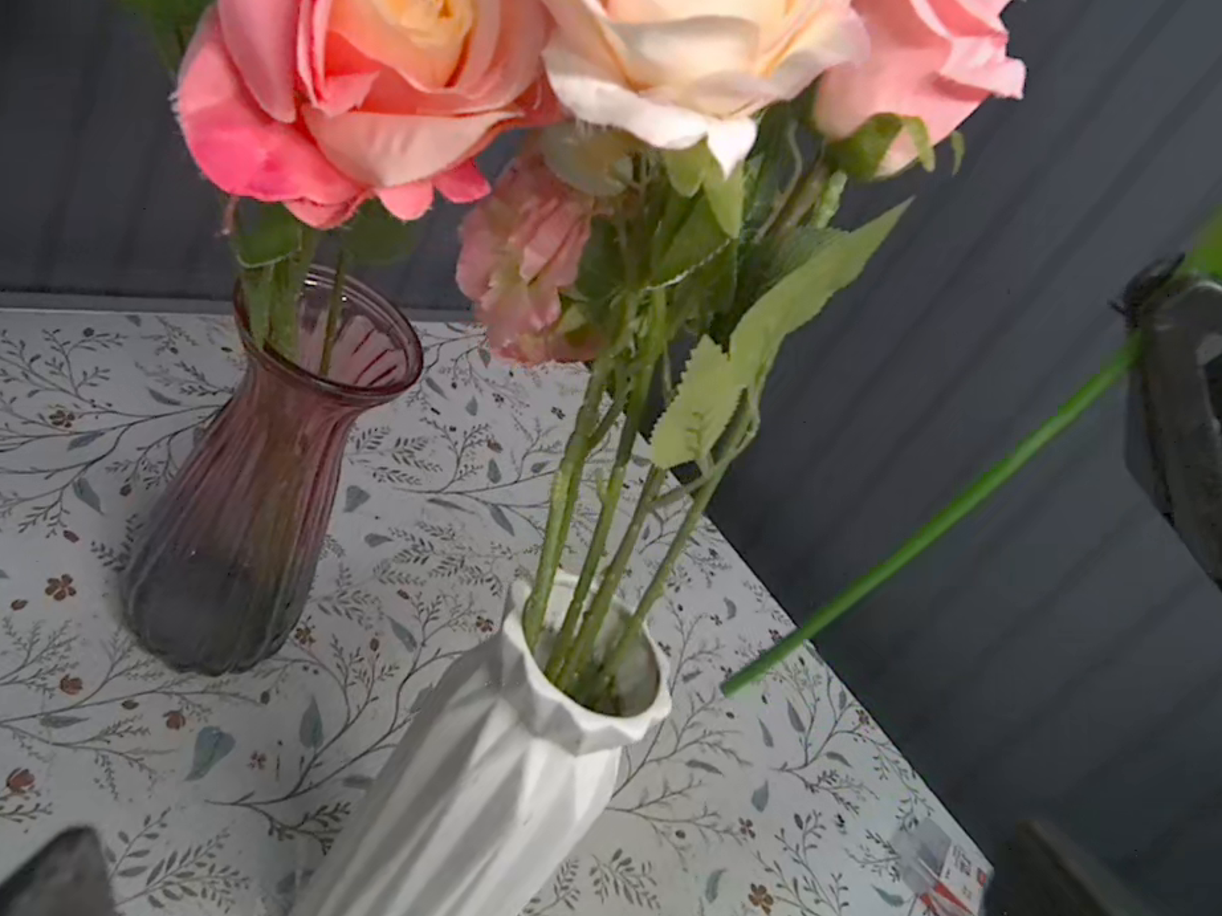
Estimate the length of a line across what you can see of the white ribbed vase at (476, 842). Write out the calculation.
Physical size ≈ 7.4 cm
Edges: (380, 777), (540, 886)
Apparent size = √((540 - 380)² + (886 - 777)²) = 194 px
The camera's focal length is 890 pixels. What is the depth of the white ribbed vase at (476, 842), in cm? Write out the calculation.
Depth = focal length × physical size / apparent size = 890 × 7.4 / 194 = 33.9 cm
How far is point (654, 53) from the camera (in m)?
0.172
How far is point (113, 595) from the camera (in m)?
0.524
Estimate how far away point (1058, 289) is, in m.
0.751
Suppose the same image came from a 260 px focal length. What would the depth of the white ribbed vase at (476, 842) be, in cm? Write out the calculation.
Depth = focal length × physical size / apparent size = 260 × 7.4 / 194 = 9.9 cm
